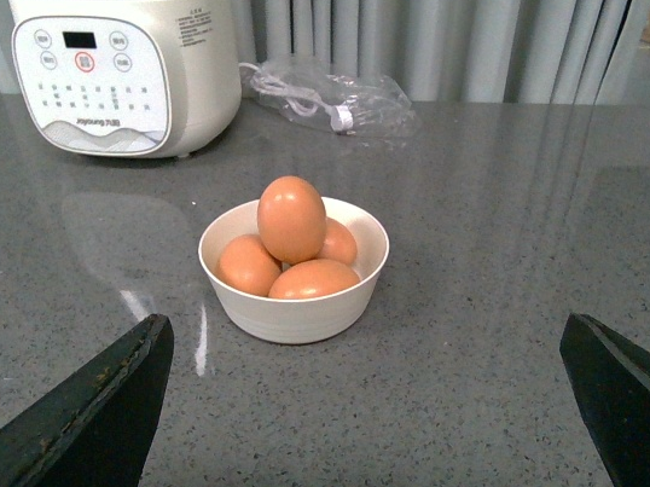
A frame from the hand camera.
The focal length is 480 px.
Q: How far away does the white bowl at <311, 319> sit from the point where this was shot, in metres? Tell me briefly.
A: The distance between the lens and the white bowl at <311, 319> is 0.273 metres.
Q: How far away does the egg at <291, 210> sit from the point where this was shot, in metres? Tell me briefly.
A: The distance between the lens and the egg at <291, 210> is 0.287 metres.
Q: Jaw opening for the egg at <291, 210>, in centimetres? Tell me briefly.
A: In reality, the egg at <291, 210> is 4.2 centimetres wide.
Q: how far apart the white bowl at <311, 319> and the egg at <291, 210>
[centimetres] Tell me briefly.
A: The estimated distance from the egg at <291, 210> to the white bowl at <311, 319> is 6.5 centimetres.
